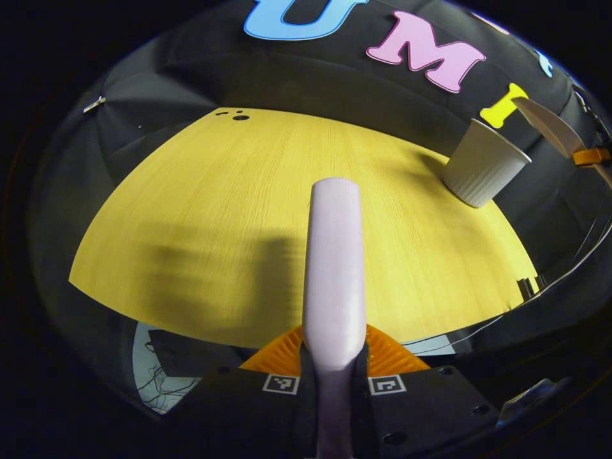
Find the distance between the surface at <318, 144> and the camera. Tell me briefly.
Maybe 47.9 cm.
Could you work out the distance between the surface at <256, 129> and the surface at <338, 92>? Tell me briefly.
Roughly 31.2 cm in a straight line.
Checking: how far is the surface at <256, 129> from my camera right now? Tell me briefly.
Looks like 48.6 cm.
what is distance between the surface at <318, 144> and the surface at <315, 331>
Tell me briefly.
About 49.0 cm apart.
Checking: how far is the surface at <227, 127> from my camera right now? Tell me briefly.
Maybe 47.6 cm.
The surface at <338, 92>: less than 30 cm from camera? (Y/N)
N.
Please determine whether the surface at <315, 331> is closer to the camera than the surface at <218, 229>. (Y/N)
Y.
